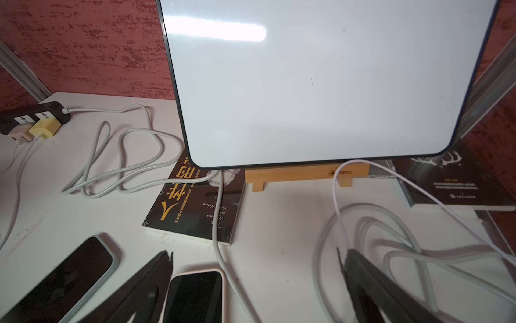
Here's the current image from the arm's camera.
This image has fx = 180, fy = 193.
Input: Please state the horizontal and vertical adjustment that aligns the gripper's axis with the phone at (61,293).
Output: Left by 25.9 centimeters and down by 17.1 centimeters.
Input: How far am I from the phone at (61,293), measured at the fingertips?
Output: About 32.0 centimeters.
